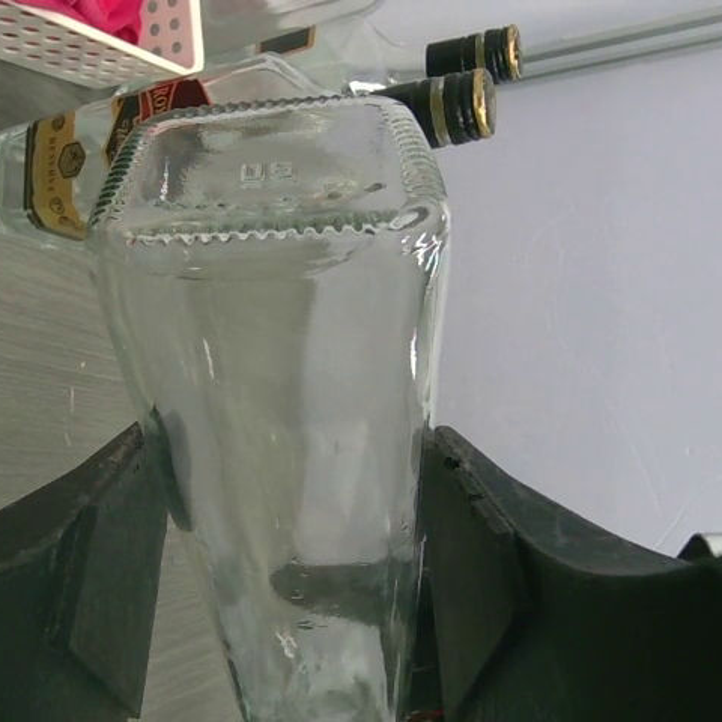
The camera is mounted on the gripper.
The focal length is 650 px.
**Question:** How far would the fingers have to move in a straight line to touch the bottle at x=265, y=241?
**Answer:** 0.066 meters

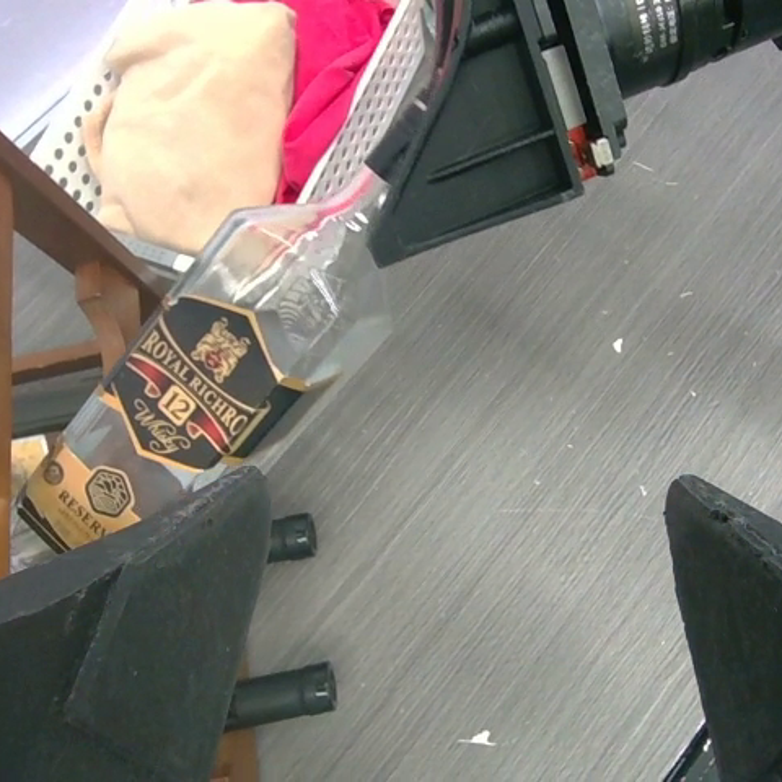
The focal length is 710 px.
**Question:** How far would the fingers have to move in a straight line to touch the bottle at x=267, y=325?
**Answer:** 0.127 meters

